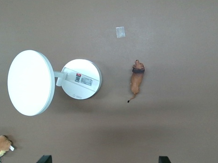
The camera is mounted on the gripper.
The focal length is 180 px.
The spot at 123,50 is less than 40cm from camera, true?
No
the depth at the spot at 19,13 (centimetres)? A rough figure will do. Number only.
56
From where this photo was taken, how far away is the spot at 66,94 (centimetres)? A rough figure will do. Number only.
57
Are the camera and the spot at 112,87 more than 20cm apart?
Yes
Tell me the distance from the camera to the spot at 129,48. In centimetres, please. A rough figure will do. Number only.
53
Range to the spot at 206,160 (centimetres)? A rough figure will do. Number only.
53
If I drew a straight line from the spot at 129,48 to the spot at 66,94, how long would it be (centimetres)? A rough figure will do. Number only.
24
